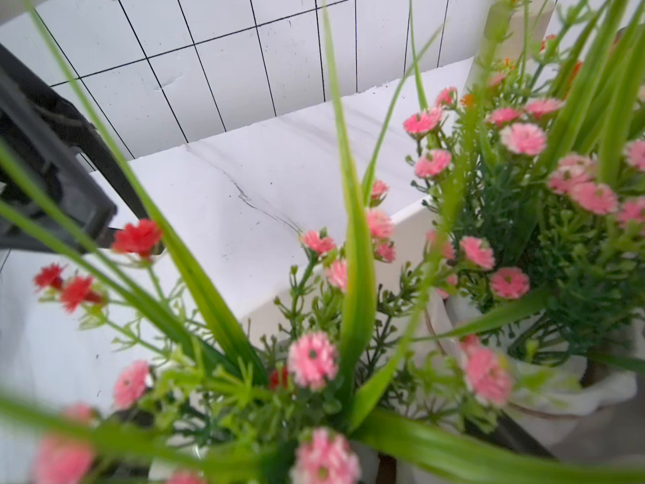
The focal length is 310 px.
**Aligning with the potted gypsophila seen at x=597, y=213. Lateral correction? Vertical correction? Answer in a sentence.**
The horizontal and vertical correction to target the potted gypsophila seen at x=597, y=213 is 3.1 inches right and 2.2 inches up.

**So how far away from us is the potted gypsophila seen at x=597, y=213 in this picture? Answer in a sentence.**
The depth of the potted gypsophila seen at x=597, y=213 is 3.3 inches.

